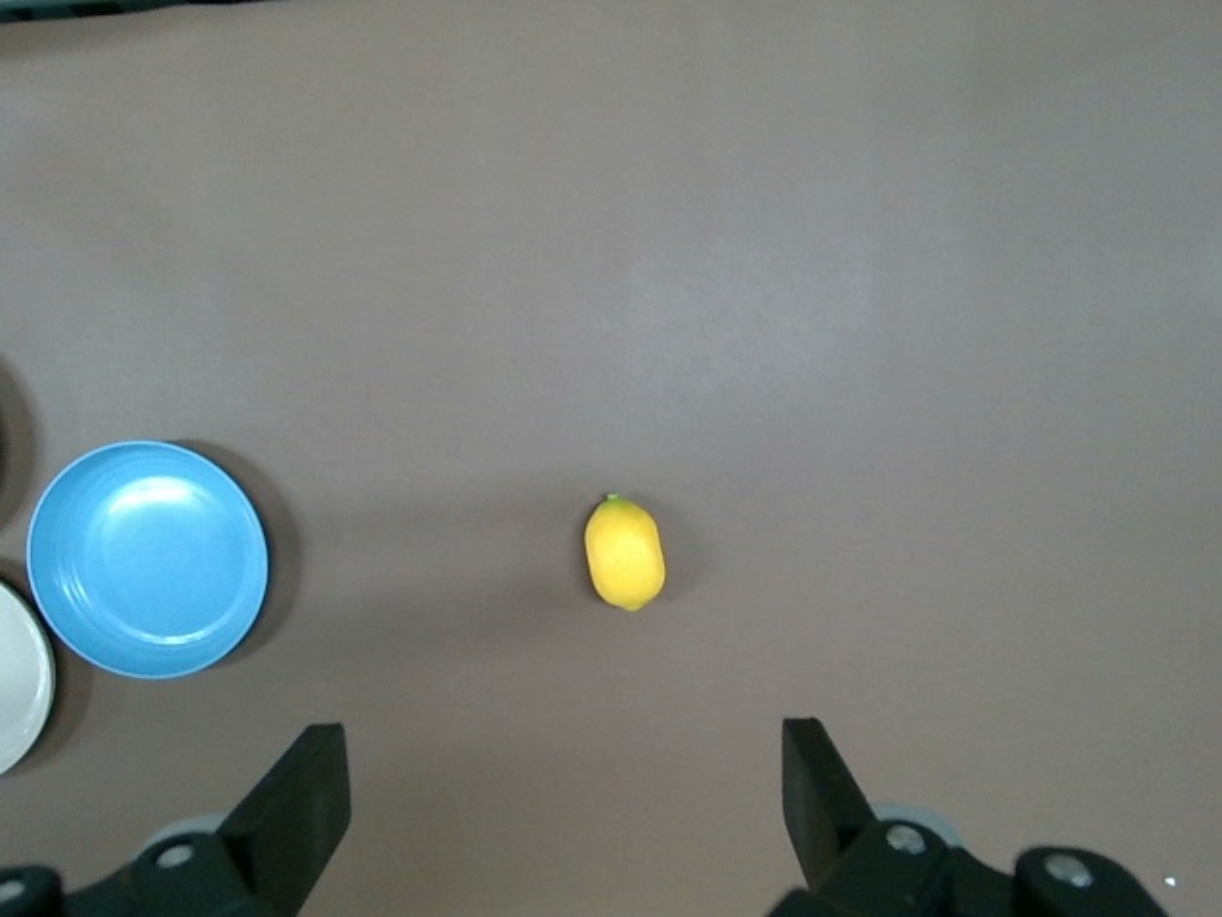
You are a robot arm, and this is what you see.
**Question:** Relative to the blue plate at pixel <146, 558>, is steering to the left a move toward or away from it? Format: JSON
**Answer:** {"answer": "toward"}

**Question:** Measured horizontally, which side edge of the photo is a longer distance from the blue plate at pixel <146, 558>: right or left? Format: JSON
**Answer:** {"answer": "right"}

**Question:** The left gripper takes the lemon and the right gripper takes the blue plate at pixel <146, 558>, both held across their width. Which gripper is opened further, right arm or left arm? Format: JSON
**Answer:** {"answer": "right arm"}

